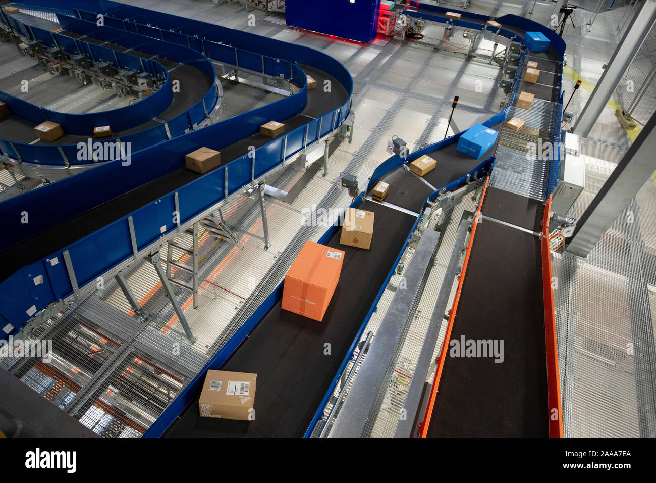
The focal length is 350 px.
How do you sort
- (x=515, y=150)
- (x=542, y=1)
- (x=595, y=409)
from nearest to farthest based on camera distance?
(x=595, y=409) < (x=515, y=150) < (x=542, y=1)

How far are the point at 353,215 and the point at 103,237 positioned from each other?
3.07 m

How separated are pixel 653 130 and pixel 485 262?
3.31 metres

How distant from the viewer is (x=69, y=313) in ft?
17.8

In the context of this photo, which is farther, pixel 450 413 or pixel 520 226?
pixel 520 226

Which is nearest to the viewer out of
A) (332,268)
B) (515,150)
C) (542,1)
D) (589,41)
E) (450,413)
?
(450,413)

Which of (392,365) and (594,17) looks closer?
(392,365)

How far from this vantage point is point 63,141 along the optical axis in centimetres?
720

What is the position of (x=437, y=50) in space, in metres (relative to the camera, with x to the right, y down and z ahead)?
(4.72, -8.23, 15.21)

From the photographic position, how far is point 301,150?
694cm

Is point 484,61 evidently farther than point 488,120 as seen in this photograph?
Yes

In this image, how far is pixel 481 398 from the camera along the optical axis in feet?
11.2

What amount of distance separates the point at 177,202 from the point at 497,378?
4268 millimetres

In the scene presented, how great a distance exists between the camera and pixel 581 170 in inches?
261

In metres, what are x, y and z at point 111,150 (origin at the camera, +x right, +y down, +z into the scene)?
(-4.15, -1.74, 6.76)

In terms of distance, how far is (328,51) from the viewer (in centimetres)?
1432

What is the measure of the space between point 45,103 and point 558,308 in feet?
45.3

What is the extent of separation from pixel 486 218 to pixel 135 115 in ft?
24.6

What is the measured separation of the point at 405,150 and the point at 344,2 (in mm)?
11196

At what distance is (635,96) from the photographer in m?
11.9

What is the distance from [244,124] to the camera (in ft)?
21.8

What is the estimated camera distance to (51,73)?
1152cm

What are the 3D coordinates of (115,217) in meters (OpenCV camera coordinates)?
(-2.88, -0.32, 4.77)
